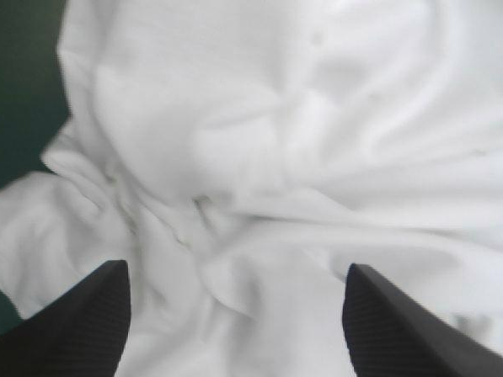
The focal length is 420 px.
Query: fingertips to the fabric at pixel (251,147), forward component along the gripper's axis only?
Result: Roughly 0.058 m.
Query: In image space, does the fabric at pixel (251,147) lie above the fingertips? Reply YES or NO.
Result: YES.
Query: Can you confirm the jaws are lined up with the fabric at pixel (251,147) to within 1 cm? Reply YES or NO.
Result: NO.
